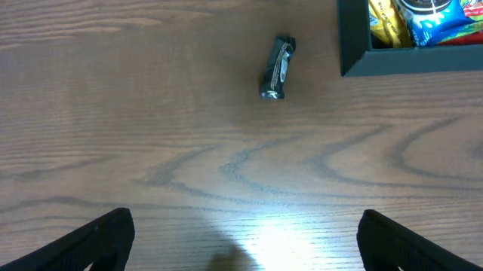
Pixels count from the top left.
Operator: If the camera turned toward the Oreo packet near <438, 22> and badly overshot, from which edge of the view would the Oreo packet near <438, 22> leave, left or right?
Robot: Left
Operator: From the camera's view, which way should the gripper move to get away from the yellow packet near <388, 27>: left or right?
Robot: Left
